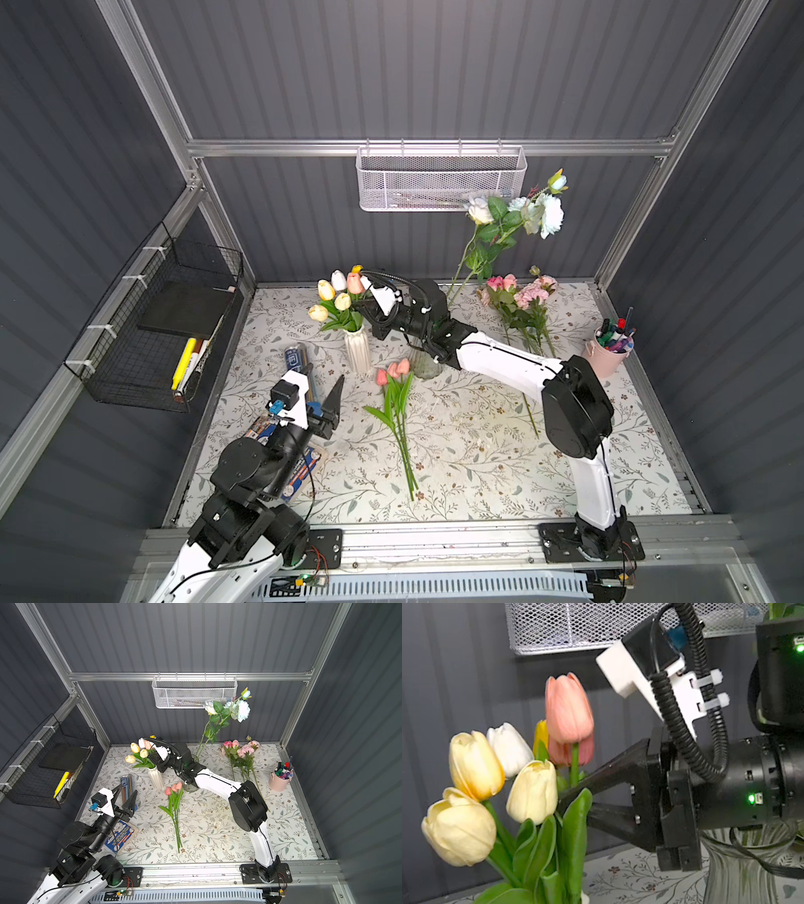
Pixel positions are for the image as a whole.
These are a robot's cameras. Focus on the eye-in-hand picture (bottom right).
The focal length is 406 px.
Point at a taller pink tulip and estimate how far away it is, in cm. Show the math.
Location: (569, 709)
Edges: (558, 677), (574, 742)
Size in the image = √((574 - 558)² + (742 - 677)²) = 67 px
Actual size ≈ 5.0 cm
Depth = focal length · actual size / size in the image = 406 · 5.0 / 67 = 30.3 cm
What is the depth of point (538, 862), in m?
0.294
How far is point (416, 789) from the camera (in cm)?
59.6
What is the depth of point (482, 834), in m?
0.236
